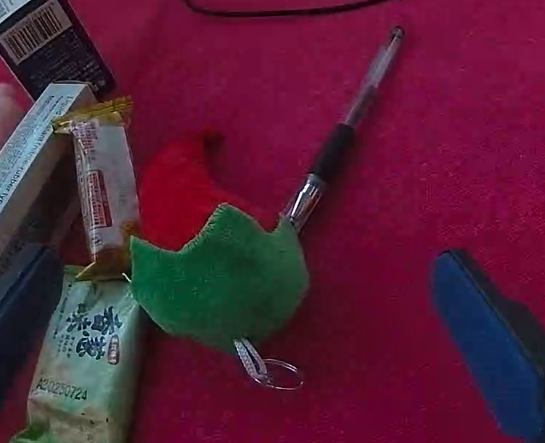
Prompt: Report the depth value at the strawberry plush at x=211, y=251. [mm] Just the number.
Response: 128

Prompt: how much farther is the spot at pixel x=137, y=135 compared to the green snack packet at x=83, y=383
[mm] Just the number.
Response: 84

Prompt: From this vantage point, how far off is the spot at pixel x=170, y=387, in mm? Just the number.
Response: 159

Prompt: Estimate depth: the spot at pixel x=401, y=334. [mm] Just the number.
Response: 153

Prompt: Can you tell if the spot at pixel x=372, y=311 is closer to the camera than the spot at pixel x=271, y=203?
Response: yes

